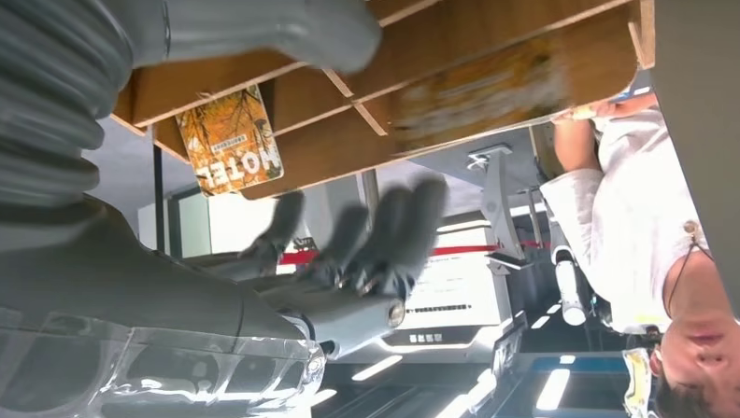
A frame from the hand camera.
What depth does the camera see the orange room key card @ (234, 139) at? ~18 centimeters
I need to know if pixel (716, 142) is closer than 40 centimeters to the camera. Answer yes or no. yes
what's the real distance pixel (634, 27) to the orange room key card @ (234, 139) ~16 centimeters
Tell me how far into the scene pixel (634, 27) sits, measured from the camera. ~13 centimeters
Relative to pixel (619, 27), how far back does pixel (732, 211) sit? ~7 centimeters
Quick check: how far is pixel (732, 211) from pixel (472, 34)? ~19 centimeters
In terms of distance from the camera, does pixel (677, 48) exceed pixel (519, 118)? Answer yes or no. yes
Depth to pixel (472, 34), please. ~13 centimeters
